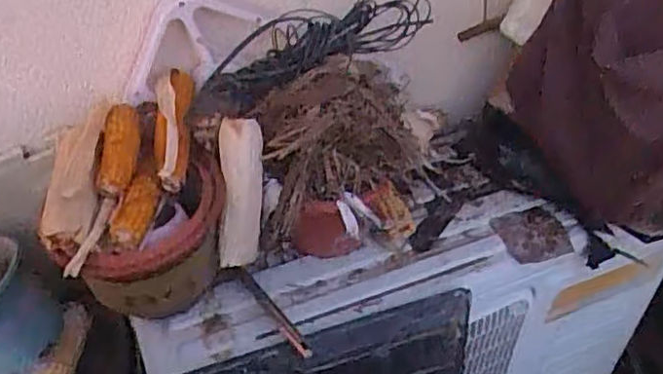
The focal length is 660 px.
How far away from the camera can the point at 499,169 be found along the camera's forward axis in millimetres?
894

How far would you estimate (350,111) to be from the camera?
2.179 feet

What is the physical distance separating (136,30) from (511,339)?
25.01 inches

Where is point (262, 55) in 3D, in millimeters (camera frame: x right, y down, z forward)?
(-82, -157, 781)

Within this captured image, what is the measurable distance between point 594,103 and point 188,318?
0.534 m

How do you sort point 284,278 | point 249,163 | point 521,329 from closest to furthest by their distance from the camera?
point 249,163 < point 284,278 < point 521,329

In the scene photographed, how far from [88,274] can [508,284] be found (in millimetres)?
489

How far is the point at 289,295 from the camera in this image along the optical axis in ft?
2.517

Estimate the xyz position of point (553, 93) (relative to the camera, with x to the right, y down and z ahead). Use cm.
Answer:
(28.3, -11.9, 84.0)

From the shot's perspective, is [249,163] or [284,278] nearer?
[249,163]

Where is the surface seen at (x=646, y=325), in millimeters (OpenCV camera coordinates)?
(541, 238, 1138)

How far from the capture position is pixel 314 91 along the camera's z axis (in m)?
0.673

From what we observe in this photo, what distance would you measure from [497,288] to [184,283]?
378 mm

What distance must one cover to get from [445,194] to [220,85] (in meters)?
0.334

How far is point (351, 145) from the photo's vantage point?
2.192 feet

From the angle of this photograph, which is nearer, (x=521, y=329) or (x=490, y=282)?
(x=490, y=282)

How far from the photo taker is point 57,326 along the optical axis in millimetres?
853

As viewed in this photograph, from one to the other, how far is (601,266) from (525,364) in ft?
0.732

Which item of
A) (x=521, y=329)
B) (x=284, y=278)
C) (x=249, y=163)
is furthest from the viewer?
(x=521, y=329)

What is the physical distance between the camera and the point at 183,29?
0.760m

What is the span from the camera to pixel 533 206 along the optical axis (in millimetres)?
856

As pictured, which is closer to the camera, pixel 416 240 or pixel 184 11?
pixel 184 11

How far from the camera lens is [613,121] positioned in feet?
2.481
